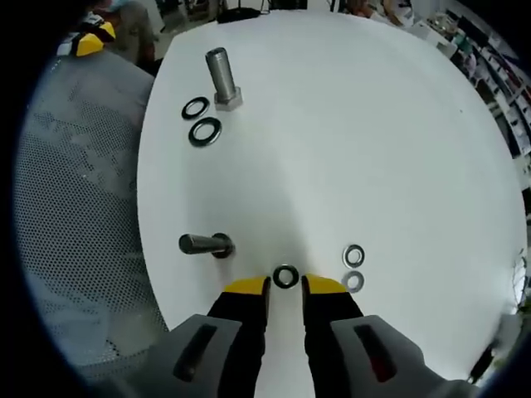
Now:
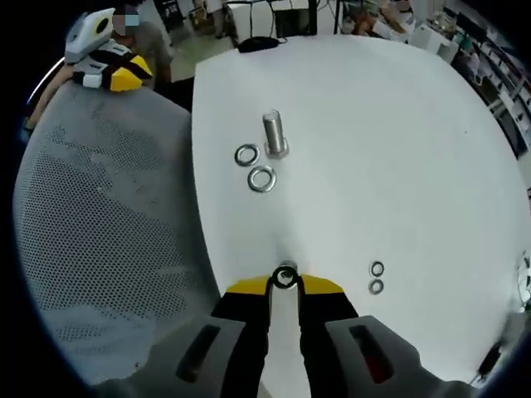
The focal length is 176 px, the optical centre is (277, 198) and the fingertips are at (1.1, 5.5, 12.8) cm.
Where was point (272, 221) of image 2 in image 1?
[209, 180]
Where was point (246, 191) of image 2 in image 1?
[186, 145]
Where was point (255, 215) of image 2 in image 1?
[191, 173]
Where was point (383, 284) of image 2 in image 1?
[363, 278]
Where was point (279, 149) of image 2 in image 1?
[228, 97]
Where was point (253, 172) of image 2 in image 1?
[197, 125]
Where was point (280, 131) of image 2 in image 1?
[228, 73]
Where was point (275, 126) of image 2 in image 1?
[220, 64]
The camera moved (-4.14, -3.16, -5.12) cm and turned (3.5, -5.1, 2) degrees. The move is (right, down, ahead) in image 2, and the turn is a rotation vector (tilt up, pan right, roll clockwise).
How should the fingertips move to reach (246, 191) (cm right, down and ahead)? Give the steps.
Match in image 1: (186, 145)
Lens distortion: too large to triangulate
Depth by eye ≈ 21.9 cm
Right of the camera = (x - centre x) · depth / focal length = (246 - 277) · 21.9 / 176 = -3.9 cm
Down from the camera = (y - centre y) · depth / focal length = (191 - 198) · 21.9 / 176 = -0.9 cm
From the fingertips = (right, down, depth) - fingertips = (-3.9, -0.9, 21.9) - (1.1, 5.5, 12.8) = (-5.0, -6.4, 9.1) cm
Between the fingers? no
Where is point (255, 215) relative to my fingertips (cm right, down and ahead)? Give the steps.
Match in image 1: (191, 173)
Lens distortion: too large to triangulate
Depth by eye ≈ 20.8 cm
Right of the camera = (x - centre x) · depth / focal length = (255 - 277) · 20.8 / 176 = -2.6 cm
Down from the camera = (y - centre y) · depth / focal length = (215 - 198) · 20.8 / 176 = 2.0 cm
From the fingertips = (right, down, depth) - fingertips = (-2.6, 2.0, 20.8) - (1.1, 5.5, 12.8) = (-3.7, -3.5, 8.0) cm
Between the fingers? no
